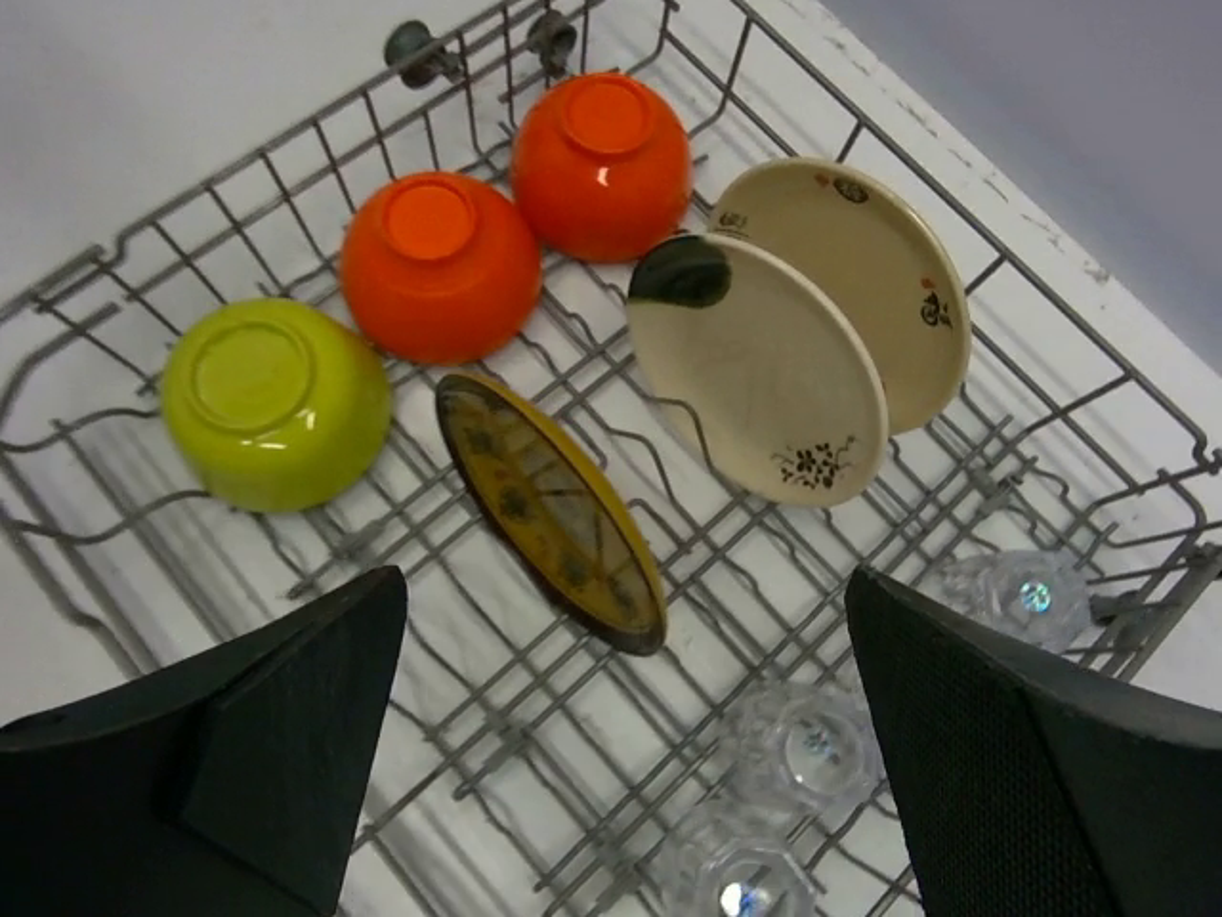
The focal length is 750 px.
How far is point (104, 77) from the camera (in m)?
0.455
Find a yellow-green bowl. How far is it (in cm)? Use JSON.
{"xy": [273, 392], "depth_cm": 35.3}
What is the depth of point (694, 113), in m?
0.483
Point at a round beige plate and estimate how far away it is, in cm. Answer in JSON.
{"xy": [825, 218], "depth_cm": 35.1}
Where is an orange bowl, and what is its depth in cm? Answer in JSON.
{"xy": [440, 258], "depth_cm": 37.1}
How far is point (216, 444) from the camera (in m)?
0.348
